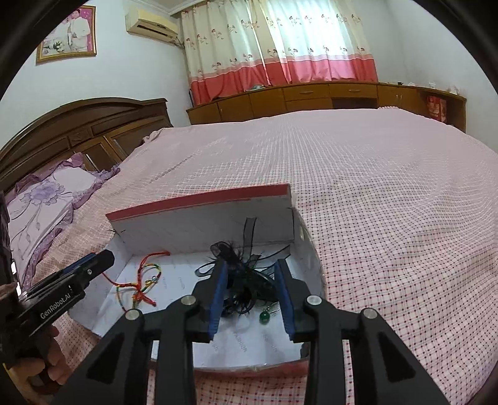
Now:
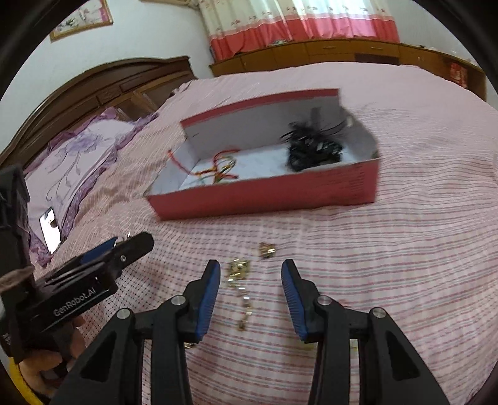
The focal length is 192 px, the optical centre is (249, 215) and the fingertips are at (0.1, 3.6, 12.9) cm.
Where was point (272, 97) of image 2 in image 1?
[204, 196]
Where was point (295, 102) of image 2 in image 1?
[231, 204]
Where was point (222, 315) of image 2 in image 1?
out of view
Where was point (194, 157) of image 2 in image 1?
[125, 254]
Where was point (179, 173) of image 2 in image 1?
[104, 283]
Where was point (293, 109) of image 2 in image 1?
[228, 213]
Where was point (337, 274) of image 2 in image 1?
out of view
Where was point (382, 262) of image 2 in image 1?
out of view
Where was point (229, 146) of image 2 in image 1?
[159, 248]
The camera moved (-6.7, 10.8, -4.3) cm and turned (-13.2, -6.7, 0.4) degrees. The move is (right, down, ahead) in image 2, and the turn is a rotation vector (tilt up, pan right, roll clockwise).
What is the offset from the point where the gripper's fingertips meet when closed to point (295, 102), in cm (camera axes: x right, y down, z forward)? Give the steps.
Same point in image 1: (231, 204)
Lens distortion: too large to triangulate
Depth ≈ 23.8 cm
Right of the camera ≈ 6.6 cm
Down from the camera ≈ -16.5 cm
From the fingertips = (right, down, depth) - fingertips = (6.6, -16.5, 23.8) - (0.1, 3.6, 12.9) = (6.5, -20.1, 10.9) cm
If I closed now, would that point be between the fingertips? no
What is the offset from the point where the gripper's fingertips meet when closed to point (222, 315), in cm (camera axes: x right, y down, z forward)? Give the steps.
Same point in image 1: out of view, so can't triangulate
Depth ≈ 12.9 cm
Right of the camera ≈ -2.1 cm
Down from the camera ≈ 7.5 cm
From the fingertips = (right, down, depth) - fingertips = (-2.1, 7.5, 12.9) - (0.1, 3.6, 12.9) = (-2.2, 3.9, 0.0) cm
If I closed now, would that point be between the fingertips? no
